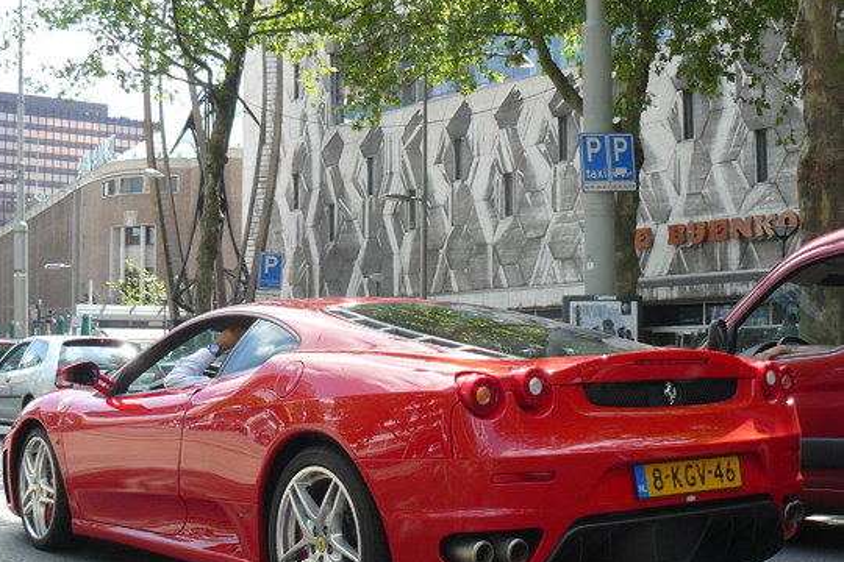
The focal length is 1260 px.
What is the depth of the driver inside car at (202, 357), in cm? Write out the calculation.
Edge pixels: (163, 386), (244, 329)
Physical size ≈ 45.4 cm
Size in the image = √((244 − 163)² + (386 − 329)²) = 99 px
Depth = focal length × physical size / size in the image = 1260 × 45.4 / 99 = 577.8 cm
